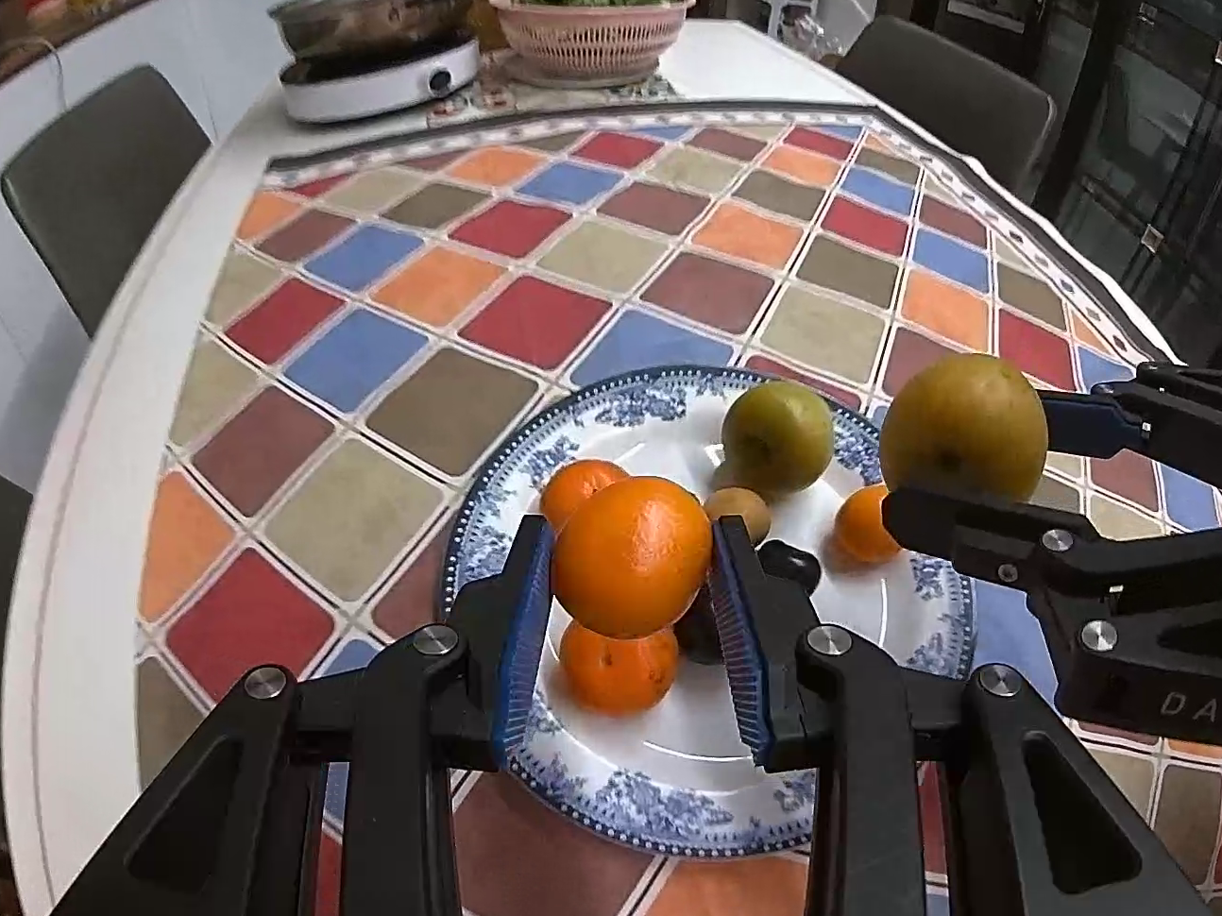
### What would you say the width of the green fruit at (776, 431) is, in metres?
Around 0.046 metres across.

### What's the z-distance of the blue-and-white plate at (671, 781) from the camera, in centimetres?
Its depth is about 16.4 centimetres.

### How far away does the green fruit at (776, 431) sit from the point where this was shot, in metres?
Maybe 0.228 metres.

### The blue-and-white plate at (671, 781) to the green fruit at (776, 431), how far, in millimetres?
Roughly 140 millimetres.

